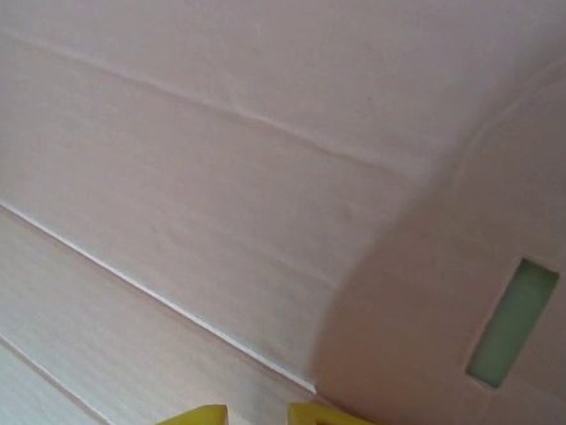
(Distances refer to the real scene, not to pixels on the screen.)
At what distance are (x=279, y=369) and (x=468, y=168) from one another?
0.049 metres

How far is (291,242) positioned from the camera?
8.6cm

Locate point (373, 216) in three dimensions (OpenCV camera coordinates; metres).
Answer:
(0.014, 0.001, 0.078)

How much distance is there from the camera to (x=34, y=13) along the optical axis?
10.7 cm

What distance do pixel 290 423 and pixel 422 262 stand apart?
1.42 inches

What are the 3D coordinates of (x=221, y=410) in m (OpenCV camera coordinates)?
(-0.011, 0.034, 0.084)

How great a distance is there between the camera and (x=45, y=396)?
0.133 meters

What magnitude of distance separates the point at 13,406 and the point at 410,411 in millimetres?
124

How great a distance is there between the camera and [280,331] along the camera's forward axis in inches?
3.55

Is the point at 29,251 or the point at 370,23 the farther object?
the point at 29,251

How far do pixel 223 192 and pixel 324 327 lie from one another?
0.030m

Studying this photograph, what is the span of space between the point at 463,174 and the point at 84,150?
7.8 cm

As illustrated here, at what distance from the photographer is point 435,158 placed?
72 mm

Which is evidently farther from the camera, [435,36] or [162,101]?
[162,101]

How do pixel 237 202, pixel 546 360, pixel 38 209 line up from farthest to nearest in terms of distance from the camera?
pixel 38 209 > pixel 237 202 > pixel 546 360

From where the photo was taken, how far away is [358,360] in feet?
0.274

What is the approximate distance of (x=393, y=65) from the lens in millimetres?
73

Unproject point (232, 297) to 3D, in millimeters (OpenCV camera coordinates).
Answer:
(-10, 16, 94)

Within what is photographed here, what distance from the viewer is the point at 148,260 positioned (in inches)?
4.08

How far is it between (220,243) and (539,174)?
53 mm

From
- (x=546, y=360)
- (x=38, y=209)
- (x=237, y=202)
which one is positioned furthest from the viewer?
(x=38, y=209)

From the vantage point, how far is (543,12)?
0.064 meters
